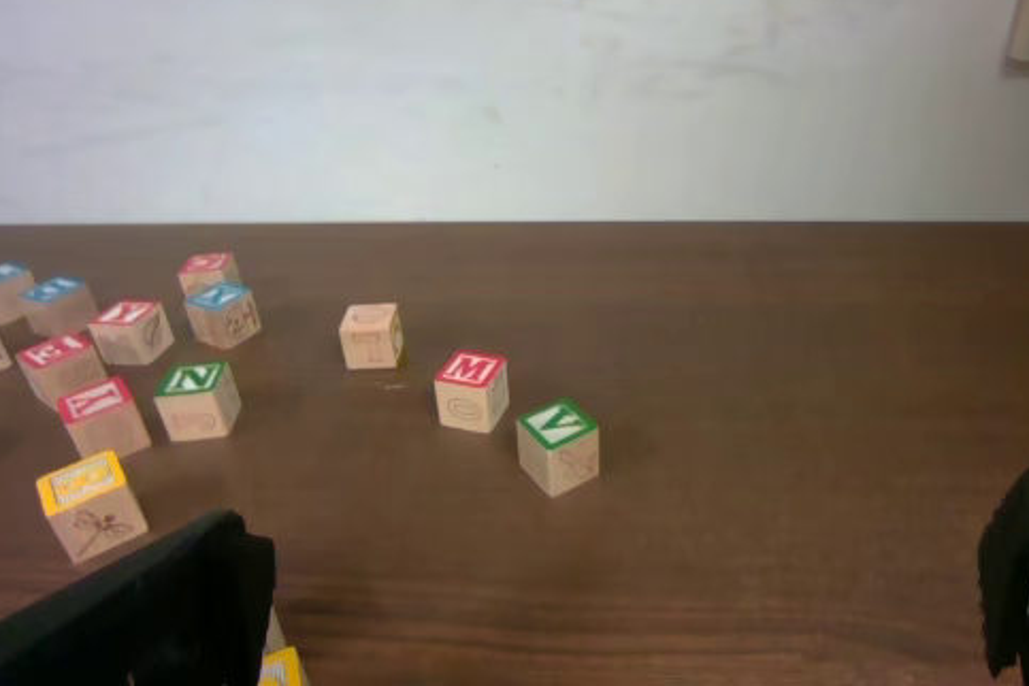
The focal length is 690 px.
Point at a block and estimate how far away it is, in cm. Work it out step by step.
Position in the image: (92, 512)
Opposite edges: (72, 466), (108, 548)
Size in the image = sqrt((108 - 72)**2 + (548 - 466)**2) = 90 px
Physical size ~ 4.0 cm
Distance from the camera = focal length * physical size / size in the image = 690 * 4.0 / 90 = 30.7 cm
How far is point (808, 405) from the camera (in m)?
0.40
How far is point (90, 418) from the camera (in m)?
0.35
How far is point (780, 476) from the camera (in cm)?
34.6
